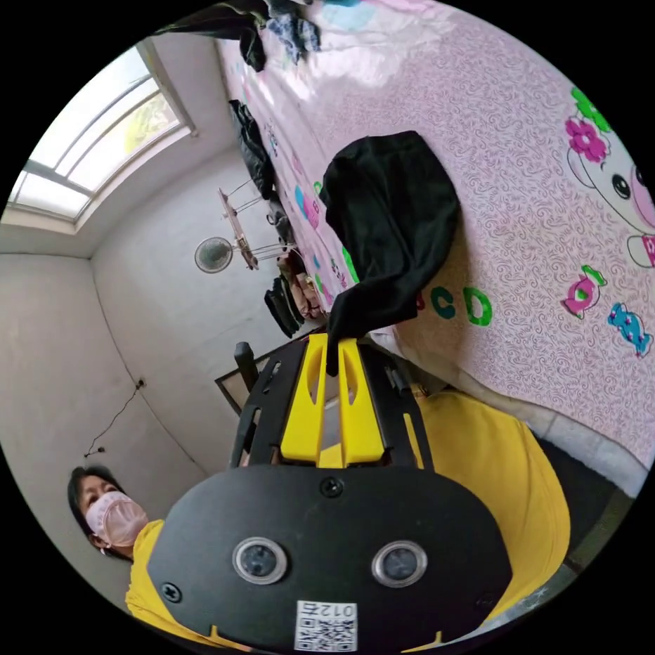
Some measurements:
more distant of the surface at (233, 340) / the fan near (212, 255): The surface at (233, 340).
the surface at (206, 339) distance from the fan near (212, 255): 4.4 ft.
distance from camera to the surface at (206, 339): 7.0 ft.
estimated depth of the surface at (176, 334): 6.7 ft.
the surface at (207, 257) or the surface at (204, 360) in front: The surface at (207, 257).
the surface at (209, 411) z-depth: 7.5 ft.
estimated depth of the surface at (207, 403): 7.5 ft.
dist the surface at (204, 360) to the surface at (176, 334): 1.6 ft.
